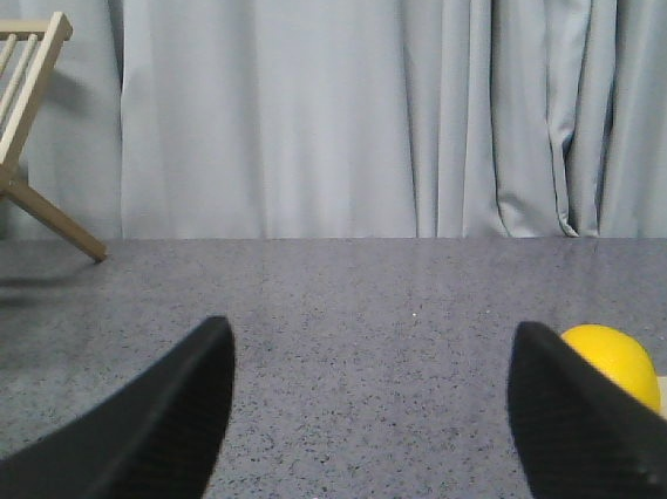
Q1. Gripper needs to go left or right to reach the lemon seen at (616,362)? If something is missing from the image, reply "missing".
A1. Right

